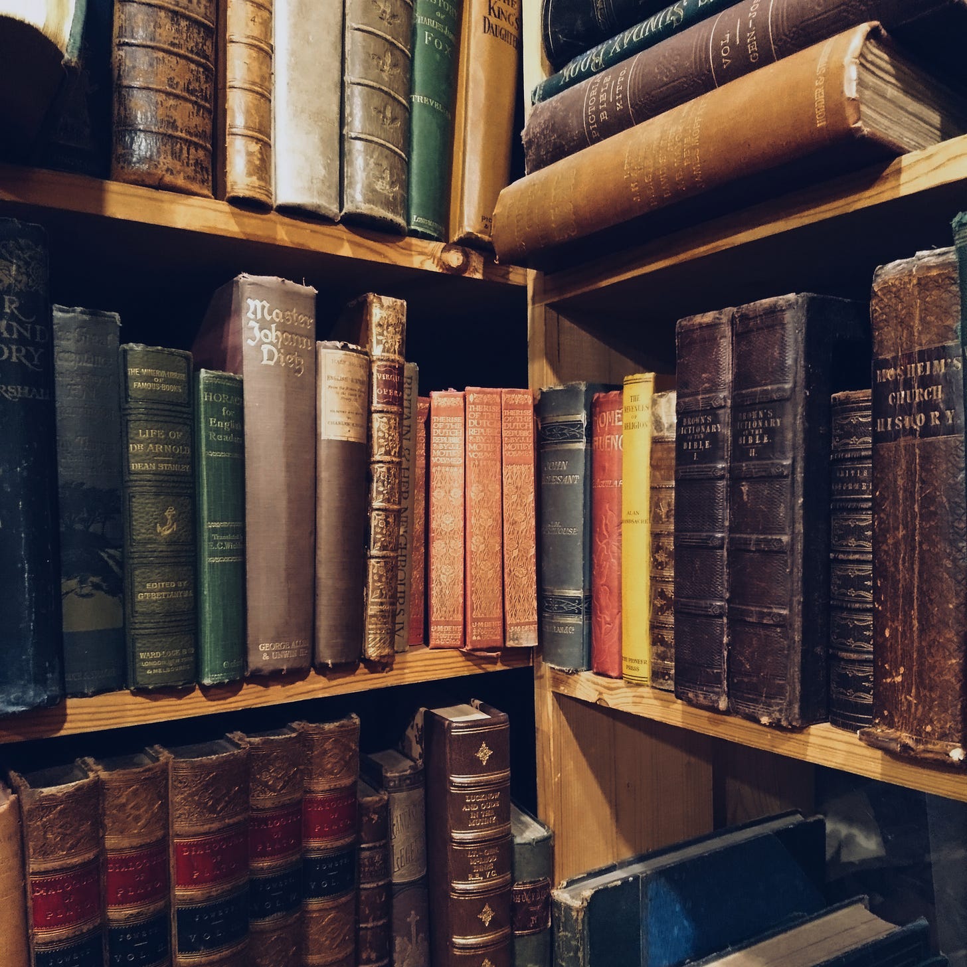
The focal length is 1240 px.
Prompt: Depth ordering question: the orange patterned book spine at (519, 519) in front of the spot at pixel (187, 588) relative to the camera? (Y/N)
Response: N

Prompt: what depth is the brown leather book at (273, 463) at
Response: 28.2 inches

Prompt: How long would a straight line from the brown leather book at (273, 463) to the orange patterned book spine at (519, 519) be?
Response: 6.8 inches

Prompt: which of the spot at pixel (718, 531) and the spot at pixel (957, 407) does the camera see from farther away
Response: the spot at pixel (718, 531)

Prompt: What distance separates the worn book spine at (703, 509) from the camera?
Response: 27.3 inches

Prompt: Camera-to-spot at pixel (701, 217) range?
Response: 27.8 inches

